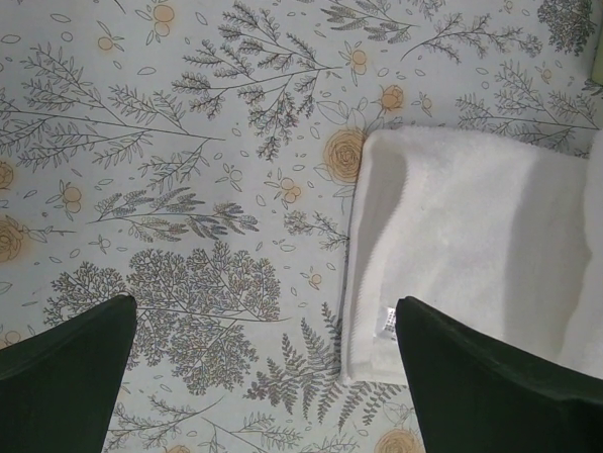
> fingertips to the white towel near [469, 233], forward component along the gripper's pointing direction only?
14.8 centimeters
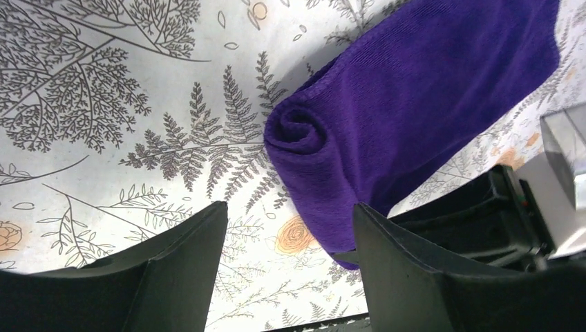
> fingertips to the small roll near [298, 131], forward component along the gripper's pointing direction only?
4.4 centimeters
